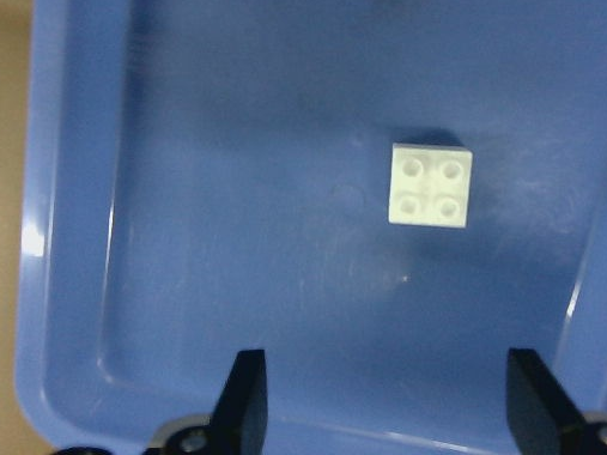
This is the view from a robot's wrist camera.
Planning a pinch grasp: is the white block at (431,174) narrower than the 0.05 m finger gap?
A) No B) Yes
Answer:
B)
